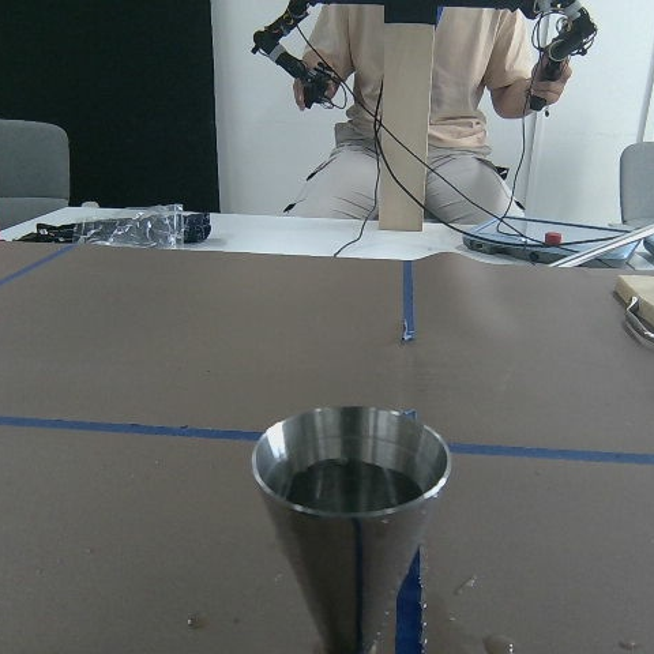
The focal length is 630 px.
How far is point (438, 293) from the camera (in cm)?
63.1
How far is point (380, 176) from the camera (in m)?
1.294
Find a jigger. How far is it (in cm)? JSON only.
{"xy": [352, 477], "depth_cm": 16.9}
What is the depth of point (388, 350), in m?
0.499
